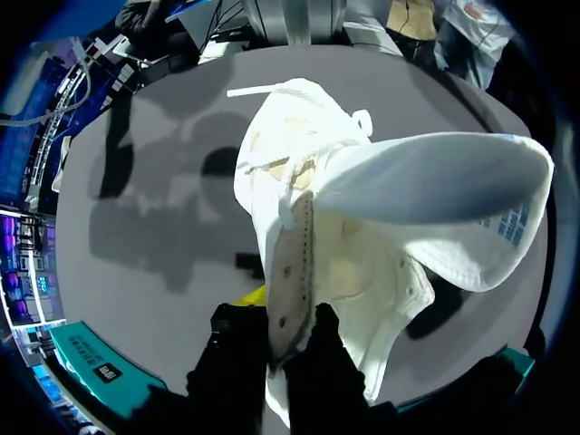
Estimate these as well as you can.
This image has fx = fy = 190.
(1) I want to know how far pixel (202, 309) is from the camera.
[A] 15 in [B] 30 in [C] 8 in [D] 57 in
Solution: C
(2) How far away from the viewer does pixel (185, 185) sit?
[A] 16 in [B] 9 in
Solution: B
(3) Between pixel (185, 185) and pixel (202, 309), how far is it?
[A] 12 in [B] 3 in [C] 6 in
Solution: C
